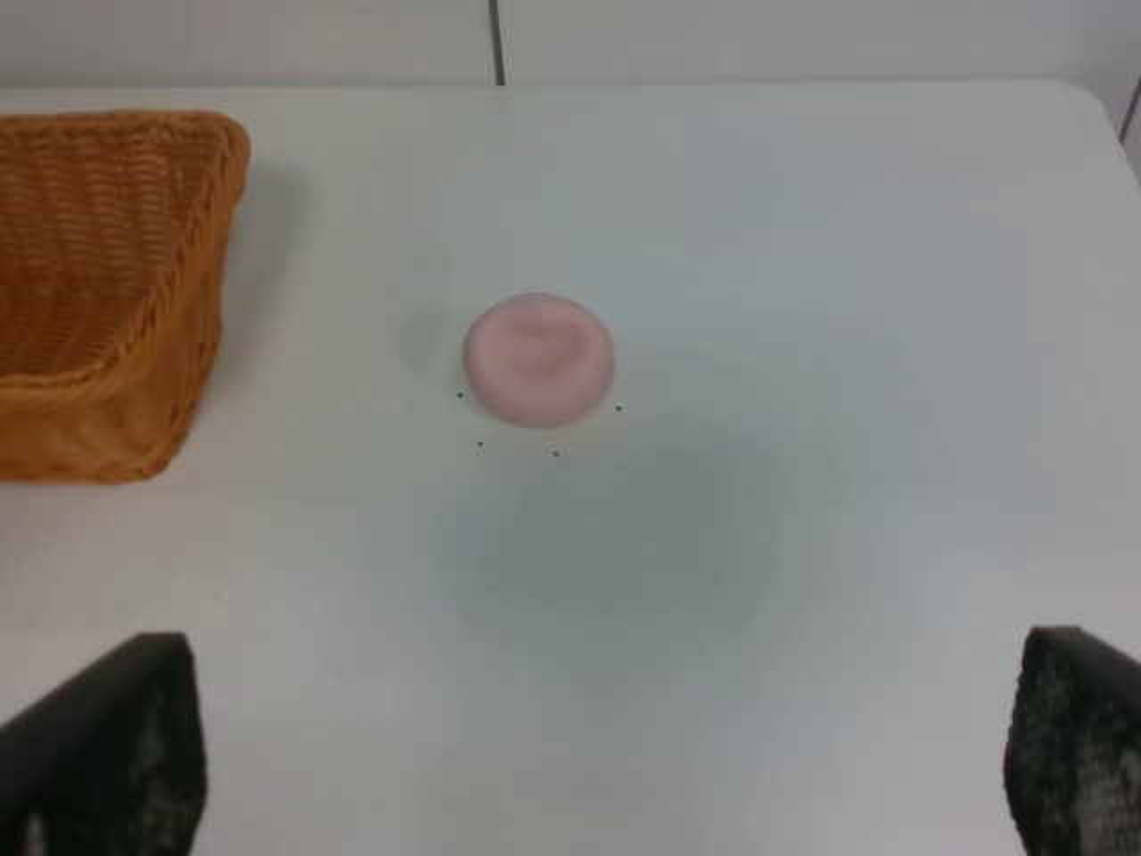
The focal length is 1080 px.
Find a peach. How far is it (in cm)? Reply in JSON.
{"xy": [539, 357], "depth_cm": 48.8}
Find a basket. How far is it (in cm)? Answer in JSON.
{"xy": [107, 288], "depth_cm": 55.2}
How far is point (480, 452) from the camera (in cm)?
48.6
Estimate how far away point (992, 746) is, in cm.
39.3
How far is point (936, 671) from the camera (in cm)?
41.3
